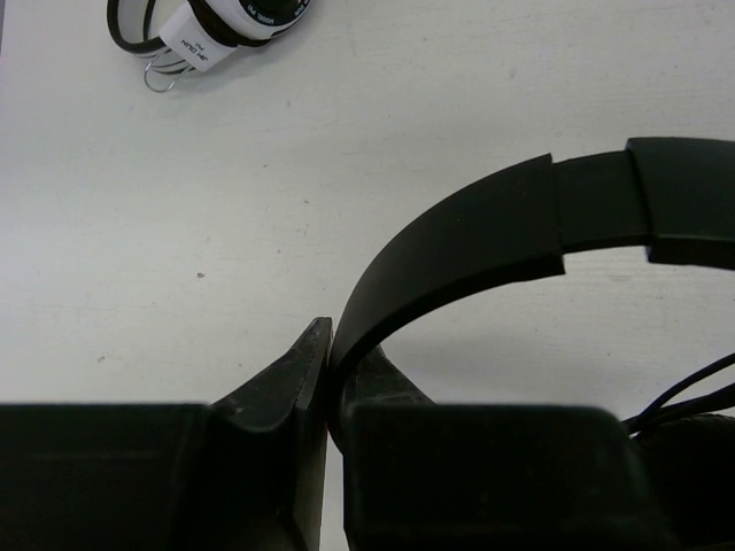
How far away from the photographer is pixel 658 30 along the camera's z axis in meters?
0.285

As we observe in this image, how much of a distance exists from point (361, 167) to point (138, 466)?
0.318 m

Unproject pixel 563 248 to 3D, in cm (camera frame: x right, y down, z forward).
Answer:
(2.9, -0.4, 6.4)

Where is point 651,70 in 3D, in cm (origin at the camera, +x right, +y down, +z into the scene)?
(18.7, -13.4, 28.4)

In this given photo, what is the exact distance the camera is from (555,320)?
0.288 meters

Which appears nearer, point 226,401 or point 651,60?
point 226,401

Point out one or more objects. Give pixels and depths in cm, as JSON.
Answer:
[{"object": "headphones", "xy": [482, 230], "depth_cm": 7.3}]

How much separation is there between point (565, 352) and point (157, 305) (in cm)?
31.2

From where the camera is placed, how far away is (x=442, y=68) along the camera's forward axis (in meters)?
0.322

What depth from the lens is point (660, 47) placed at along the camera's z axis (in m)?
0.284

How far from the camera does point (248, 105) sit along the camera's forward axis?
36.5 centimetres

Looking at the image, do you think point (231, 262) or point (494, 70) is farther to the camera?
point (231, 262)

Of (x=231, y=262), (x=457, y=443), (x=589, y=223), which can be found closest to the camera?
(x=457, y=443)

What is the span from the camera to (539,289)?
0.292m

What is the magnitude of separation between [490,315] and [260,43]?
26.7 centimetres

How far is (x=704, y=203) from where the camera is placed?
0.199ft

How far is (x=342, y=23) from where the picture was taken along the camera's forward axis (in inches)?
13.66

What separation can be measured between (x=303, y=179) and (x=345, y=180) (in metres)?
0.033
